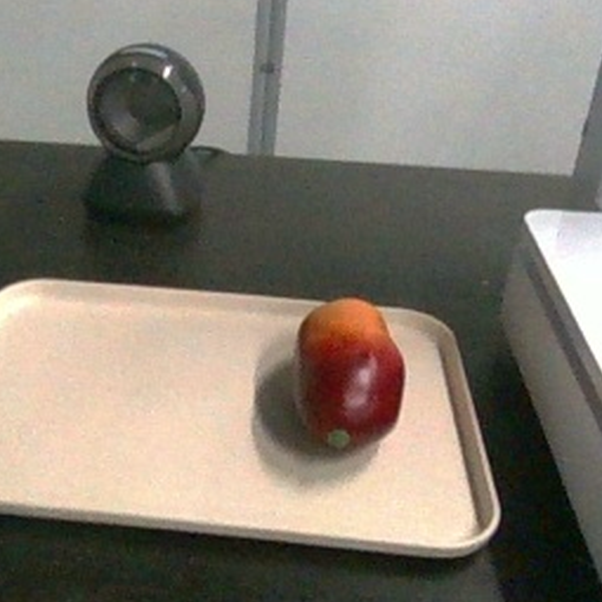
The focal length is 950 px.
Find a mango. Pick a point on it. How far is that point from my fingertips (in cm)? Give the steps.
Where the fingertips would meet: pixel (275, 520), depth: about 10.0 cm
Mango: pixel (350, 371), depth: about 49.3 cm
Forward = object depth - fingertip depth = 49.3 - 10.0 = 39.3 cm
Right of the fingertips: about 7.3 cm
Down from the fingertips: about 1.2 cm
Straight-line distance = sqrt(forward^2 + right^2 + down^2) = sqrt(39.3^2 + 7.3^2 + 1.2^2) = 40.0 cm
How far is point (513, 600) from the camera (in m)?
0.429
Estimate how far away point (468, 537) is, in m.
0.459
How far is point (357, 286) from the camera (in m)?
0.673
